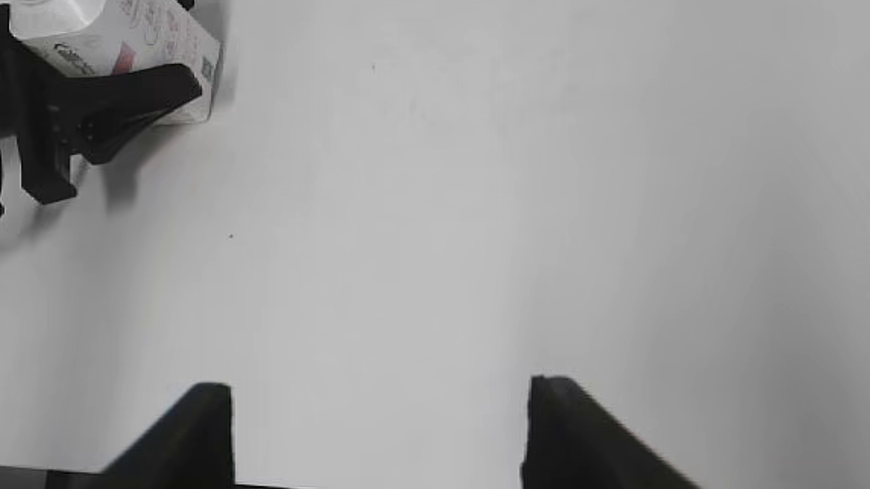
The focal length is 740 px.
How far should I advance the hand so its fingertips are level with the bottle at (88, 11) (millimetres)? 272
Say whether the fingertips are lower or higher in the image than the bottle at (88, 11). lower
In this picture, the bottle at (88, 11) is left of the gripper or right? left
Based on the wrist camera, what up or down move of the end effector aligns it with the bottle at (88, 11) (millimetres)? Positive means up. 42
